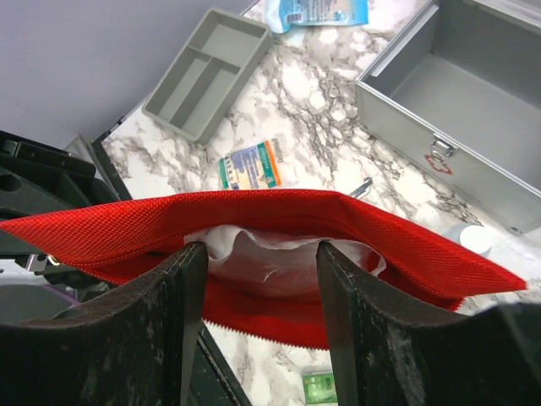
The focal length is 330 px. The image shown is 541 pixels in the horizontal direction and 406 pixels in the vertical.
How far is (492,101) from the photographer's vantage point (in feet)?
1.48

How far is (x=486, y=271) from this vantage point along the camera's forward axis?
0.425 feet

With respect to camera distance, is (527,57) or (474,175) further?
(527,57)

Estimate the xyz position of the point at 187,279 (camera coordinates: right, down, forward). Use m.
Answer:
(-0.029, 0.025, 0.111)

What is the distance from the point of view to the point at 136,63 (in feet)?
2.04

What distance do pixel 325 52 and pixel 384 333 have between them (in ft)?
1.87

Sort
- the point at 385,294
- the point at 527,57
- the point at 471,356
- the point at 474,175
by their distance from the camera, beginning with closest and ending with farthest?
1. the point at 471,356
2. the point at 385,294
3. the point at 474,175
4. the point at 527,57

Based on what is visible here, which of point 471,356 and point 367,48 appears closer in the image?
point 471,356

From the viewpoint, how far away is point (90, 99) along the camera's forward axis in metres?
0.62

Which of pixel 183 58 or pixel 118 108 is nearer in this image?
pixel 183 58

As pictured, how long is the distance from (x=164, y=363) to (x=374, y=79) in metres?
0.40

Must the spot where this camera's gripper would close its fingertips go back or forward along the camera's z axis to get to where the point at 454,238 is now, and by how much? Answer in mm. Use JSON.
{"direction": "forward", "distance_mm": 200}

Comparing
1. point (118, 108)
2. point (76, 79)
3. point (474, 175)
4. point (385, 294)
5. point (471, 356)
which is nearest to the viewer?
point (471, 356)

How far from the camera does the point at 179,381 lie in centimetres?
10.3

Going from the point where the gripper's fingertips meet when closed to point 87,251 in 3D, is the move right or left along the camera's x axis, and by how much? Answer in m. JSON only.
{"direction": "left", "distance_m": 0.066}

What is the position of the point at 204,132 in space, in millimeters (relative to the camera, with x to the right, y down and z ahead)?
(-114, -122, 552)

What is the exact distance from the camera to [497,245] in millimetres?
407

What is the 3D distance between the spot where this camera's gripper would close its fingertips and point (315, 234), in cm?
3.2

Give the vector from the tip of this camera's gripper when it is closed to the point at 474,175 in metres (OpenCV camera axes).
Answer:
(0.227, -0.052, 0.211)

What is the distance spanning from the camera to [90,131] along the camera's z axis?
0.68 metres

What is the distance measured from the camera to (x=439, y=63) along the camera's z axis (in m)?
0.48

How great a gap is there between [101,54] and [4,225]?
562 millimetres

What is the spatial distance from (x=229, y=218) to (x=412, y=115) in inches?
11.34

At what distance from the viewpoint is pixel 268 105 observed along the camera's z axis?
0.56 metres

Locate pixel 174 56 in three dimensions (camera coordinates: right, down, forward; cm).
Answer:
(-19.7, -29.7, 65.7)

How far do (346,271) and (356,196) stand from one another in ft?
1.27

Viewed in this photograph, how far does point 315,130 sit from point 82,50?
41.2cm
